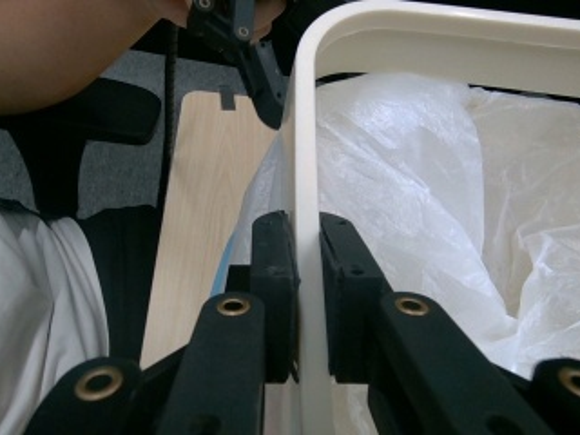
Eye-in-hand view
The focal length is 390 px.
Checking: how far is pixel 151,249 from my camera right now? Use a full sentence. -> Pixel 151,249 is at a depth of 48.8 centimetres.
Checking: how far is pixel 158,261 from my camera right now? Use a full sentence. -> Pixel 158,261 is at a depth of 42.3 centimetres.
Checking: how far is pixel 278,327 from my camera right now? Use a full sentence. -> Pixel 278,327 is at a depth of 8.0 centimetres.
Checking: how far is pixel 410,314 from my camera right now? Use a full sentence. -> Pixel 410,314 is at a depth of 7.2 centimetres.
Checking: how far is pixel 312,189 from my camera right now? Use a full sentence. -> Pixel 312,189 is at a depth of 10.4 centimetres.
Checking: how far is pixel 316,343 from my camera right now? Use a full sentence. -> Pixel 316,343 is at a depth of 8.6 centimetres.
